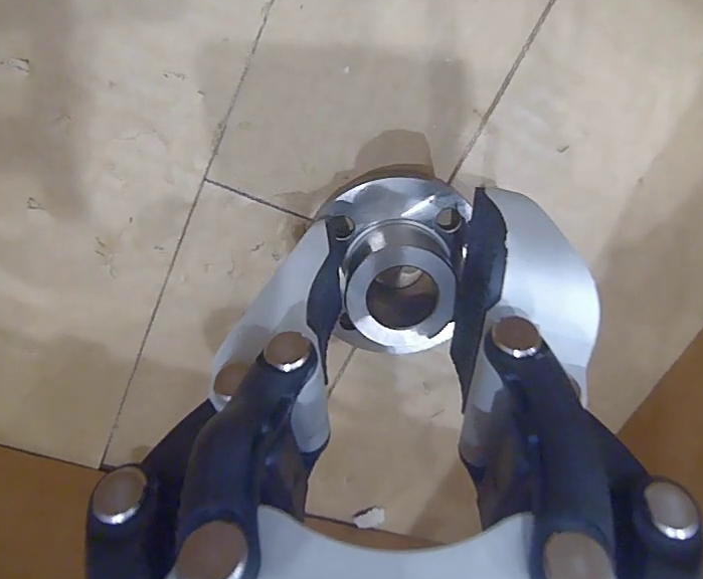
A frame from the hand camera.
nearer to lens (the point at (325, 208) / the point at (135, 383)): the point at (325, 208)
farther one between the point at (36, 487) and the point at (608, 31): the point at (36, 487)
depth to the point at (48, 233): 135 mm
